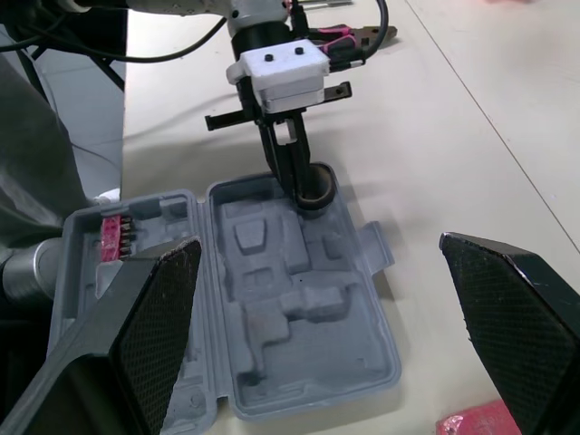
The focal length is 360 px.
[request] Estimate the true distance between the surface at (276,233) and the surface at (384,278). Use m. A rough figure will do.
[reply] 0.10 m
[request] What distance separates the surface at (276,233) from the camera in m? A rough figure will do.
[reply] 0.31 m
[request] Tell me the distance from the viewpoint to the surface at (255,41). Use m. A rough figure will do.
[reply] 0.26 m
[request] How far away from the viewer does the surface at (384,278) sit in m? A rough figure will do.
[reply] 0.29 m
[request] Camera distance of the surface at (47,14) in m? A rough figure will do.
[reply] 0.29 m
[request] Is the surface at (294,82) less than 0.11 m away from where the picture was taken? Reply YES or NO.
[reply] NO
